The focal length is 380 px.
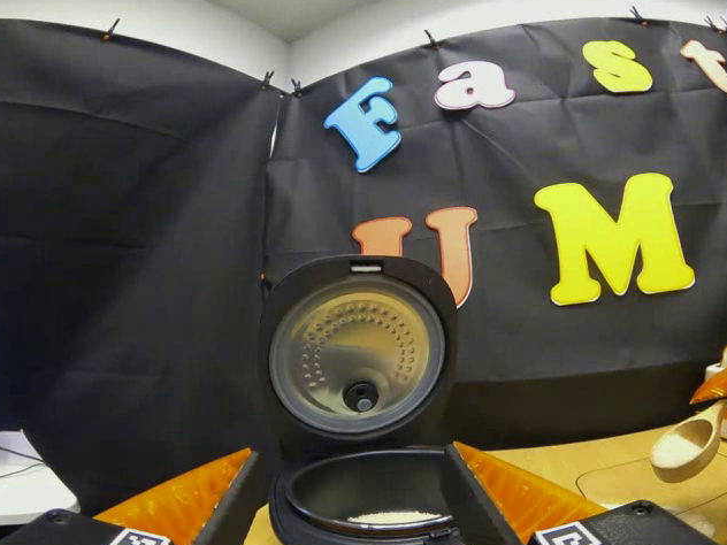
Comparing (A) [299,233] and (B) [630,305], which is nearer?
(B) [630,305]

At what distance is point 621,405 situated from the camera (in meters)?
0.57

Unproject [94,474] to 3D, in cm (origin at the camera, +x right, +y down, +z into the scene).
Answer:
(-65.1, 53.7, 56.7)

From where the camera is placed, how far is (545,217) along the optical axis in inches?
28.22

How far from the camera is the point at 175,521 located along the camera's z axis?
72 mm

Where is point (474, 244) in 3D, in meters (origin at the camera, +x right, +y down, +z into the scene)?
(0.251, -0.075, 0.799)

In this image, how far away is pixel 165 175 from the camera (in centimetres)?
85.0

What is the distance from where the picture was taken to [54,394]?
1.861ft

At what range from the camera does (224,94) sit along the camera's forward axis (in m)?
1.00

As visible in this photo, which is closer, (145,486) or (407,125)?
(145,486)

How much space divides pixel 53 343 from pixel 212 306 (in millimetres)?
438

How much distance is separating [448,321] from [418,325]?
1.31 inches

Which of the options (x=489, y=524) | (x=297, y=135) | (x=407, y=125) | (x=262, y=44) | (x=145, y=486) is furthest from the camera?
(x=262, y=44)

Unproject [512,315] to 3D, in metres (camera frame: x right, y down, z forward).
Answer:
(0.315, 0.099, 0.718)

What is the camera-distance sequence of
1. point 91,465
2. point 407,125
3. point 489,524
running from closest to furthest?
point 489,524 → point 91,465 → point 407,125

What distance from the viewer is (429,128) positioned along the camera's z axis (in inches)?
36.02

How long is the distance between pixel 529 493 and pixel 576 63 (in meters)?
1.07

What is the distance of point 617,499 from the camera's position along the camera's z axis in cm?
32.2

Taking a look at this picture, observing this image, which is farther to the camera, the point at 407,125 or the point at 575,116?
the point at 407,125

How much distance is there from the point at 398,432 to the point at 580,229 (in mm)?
595

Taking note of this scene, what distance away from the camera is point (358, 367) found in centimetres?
38.7

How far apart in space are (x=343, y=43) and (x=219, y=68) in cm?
91.4

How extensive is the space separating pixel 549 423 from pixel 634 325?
29.2 cm
